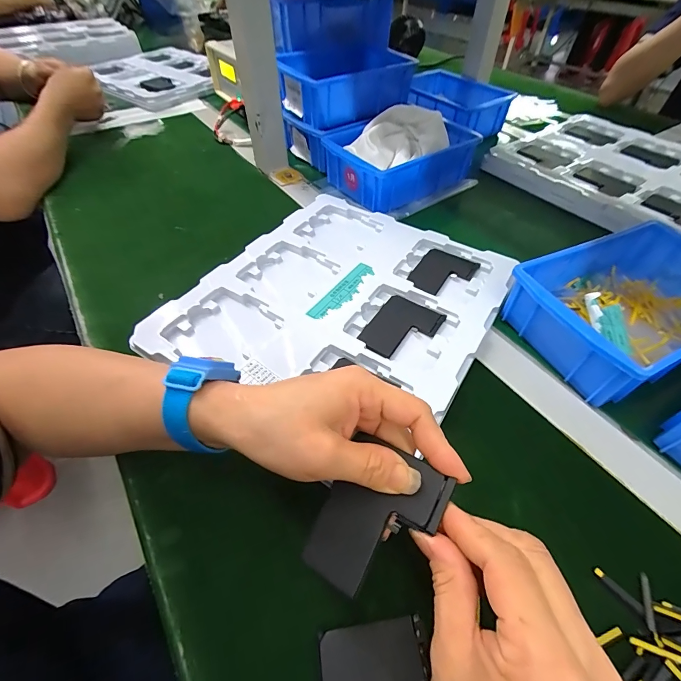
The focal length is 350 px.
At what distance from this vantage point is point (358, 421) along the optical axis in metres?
0.195

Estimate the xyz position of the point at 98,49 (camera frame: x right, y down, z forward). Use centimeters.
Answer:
(-73.1, -88.0, 106.6)

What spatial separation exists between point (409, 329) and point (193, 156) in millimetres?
511

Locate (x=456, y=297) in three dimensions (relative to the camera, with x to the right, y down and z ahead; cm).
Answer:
(12.3, -4.6, 37.5)

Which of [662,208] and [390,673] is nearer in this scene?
[390,673]

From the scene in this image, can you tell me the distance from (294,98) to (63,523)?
3.488 feet

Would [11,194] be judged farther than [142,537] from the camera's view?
Yes

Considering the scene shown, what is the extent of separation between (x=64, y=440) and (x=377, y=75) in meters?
0.585

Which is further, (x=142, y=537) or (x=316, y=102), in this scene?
(x=316, y=102)

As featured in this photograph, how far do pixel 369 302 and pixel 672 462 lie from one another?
0.280 metres

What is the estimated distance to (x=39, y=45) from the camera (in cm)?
104.9

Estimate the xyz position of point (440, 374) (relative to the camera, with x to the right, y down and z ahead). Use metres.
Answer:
(0.088, 0.030, 0.309)

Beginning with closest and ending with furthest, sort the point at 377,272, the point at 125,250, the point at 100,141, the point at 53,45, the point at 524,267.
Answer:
the point at 524,267 → the point at 377,272 → the point at 125,250 → the point at 100,141 → the point at 53,45

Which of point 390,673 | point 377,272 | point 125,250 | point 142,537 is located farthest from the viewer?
point 125,250

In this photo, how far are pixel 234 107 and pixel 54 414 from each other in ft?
2.141

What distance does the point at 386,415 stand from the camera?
0.625 feet

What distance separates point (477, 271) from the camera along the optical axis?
402 mm

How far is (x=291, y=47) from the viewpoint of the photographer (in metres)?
0.564

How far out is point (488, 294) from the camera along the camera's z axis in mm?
370

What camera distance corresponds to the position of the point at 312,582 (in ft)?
0.732

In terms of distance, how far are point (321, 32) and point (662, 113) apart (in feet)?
2.532

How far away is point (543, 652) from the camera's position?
0.399 ft

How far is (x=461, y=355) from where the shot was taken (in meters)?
0.321
